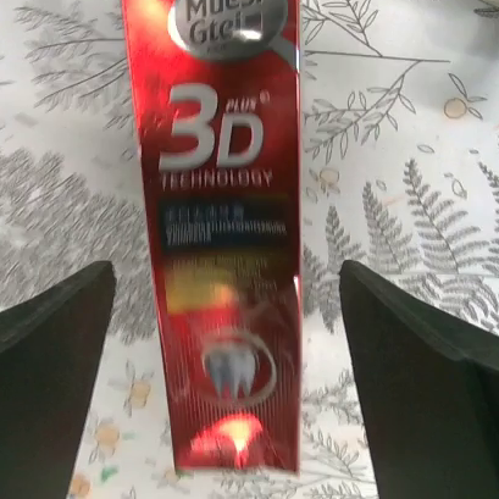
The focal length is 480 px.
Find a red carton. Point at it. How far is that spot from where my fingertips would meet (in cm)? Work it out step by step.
Where the fingertips would meet: at (225, 273), depth ≈ 14.9 cm
Red carton: at (211, 26), depth ≈ 15.1 cm
Forward = object depth - fingertip depth = 15.1 - 14.9 = 0.2 cm
Right of the fingertips ≈ -0.4 cm
Down from the fingertips ≈ -7.8 cm
Distance = √(forward² + right² + down²) = √(0.2² + (-0.4)² + (-7.8)²) = 7.8 cm
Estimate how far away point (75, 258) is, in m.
0.22
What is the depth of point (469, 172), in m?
0.20
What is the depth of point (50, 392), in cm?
9.9
